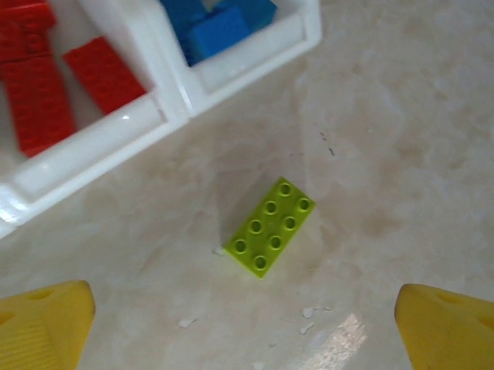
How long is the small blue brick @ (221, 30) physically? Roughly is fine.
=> 4 cm
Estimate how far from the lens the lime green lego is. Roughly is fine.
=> 19 cm
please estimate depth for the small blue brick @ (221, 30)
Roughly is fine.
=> 18 cm
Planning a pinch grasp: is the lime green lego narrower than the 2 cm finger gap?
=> no
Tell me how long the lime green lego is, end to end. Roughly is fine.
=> 6 cm
